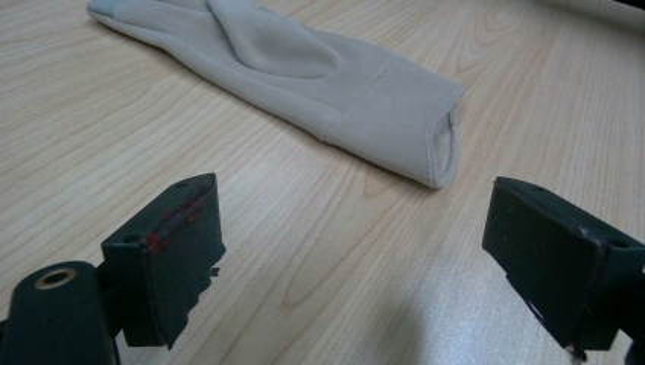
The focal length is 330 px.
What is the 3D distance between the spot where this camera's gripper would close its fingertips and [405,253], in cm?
3.5

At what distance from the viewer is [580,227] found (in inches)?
2.58

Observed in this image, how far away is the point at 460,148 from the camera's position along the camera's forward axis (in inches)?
6.73

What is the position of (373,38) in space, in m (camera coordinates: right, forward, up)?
(0.037, 0.233, 0.102)

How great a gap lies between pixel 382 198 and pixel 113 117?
135mm

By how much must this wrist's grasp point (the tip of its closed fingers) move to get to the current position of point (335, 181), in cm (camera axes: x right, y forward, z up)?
(-0.4, 3.6, 0.7)

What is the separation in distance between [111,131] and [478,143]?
0.601ft

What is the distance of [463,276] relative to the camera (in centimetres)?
12.5

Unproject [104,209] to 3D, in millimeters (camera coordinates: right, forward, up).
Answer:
(-85, 128, -11)

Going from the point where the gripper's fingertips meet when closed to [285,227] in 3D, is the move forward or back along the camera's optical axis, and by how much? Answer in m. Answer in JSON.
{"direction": "forward", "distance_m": 0.018}

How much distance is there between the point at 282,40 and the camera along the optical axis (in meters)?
0.20

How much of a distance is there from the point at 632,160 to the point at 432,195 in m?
0.12

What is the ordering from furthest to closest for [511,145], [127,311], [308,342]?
[511,145]
[308,342]
[127,311]

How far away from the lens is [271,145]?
0.16 m

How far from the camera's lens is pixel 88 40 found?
200 millimetres

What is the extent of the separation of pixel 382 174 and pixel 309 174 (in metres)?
0.03

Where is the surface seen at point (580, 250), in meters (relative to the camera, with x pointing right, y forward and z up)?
(0.051, 0.064, -0.013)

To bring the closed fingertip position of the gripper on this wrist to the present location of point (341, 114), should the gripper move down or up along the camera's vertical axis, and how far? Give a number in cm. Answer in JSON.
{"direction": "up", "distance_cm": 4.2}

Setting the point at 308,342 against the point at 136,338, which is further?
the point at 308,342

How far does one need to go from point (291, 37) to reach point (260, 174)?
9.8 centimetres

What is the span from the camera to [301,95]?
18.1 centimetres

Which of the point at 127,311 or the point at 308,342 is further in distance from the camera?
the point at 308,342

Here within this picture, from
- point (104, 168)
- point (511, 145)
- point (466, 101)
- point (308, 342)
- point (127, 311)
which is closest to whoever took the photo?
point (127, 311)

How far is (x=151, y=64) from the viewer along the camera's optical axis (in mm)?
190

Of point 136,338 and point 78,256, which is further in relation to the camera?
point 78,256

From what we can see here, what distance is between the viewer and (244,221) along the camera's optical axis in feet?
0.43

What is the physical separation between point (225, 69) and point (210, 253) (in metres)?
0.13
